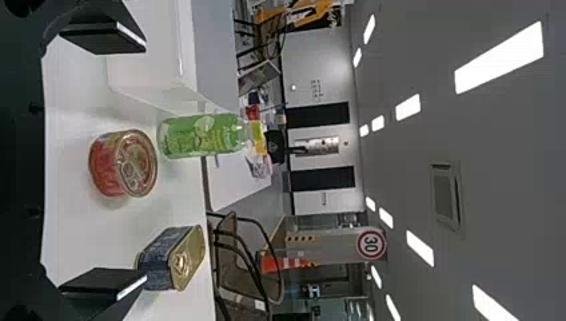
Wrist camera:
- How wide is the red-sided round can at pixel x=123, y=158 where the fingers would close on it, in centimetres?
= 7.5
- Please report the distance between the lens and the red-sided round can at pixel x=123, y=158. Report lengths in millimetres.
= 301
